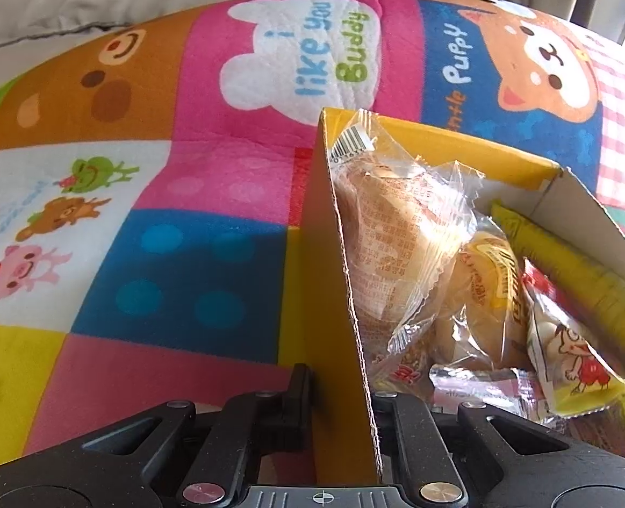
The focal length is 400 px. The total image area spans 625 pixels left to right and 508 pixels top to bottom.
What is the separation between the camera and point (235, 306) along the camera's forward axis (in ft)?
0.617

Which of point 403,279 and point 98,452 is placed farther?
point 403,279

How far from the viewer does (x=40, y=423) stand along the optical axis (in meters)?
0.125

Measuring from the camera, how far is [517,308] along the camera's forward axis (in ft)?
0.471

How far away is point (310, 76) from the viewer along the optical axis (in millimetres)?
300

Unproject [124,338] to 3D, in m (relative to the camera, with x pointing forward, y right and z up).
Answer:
(0.164, -0.085, -0.037)

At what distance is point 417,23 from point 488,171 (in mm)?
183

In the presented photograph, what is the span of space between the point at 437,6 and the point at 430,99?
113mm

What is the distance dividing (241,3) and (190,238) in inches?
9.53

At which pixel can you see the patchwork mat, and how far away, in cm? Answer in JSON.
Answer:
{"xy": [132, 181], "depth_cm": 27.0}

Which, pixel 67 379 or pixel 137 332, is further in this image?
pixel 137 332

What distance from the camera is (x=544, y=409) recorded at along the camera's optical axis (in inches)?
4.55

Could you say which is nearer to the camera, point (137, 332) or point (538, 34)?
point (137, 332)

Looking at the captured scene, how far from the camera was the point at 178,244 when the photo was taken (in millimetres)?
212

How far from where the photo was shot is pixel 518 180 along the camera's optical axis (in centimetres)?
21.7

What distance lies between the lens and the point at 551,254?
0.659 ft

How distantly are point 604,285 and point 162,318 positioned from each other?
0.223 m

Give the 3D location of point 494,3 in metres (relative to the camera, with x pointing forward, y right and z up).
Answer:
(0.354, 0.201, 0.287)
